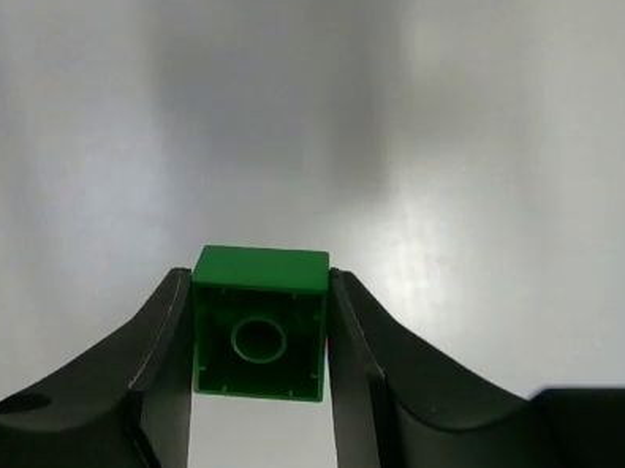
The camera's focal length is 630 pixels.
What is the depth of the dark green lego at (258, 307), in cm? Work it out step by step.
True size ≈ 3.4 cm
Edge pixels: (254, 396), (261, 248)
Apparent size = √((261 − 254)² + (396 − 248)²) = 148 px
Distance from the camera = focal length × true size / apparent size = 630 × 3.4 / 148 = 14.5 cm
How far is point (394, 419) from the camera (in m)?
0.072
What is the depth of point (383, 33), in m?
0.211
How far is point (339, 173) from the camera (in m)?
0.225
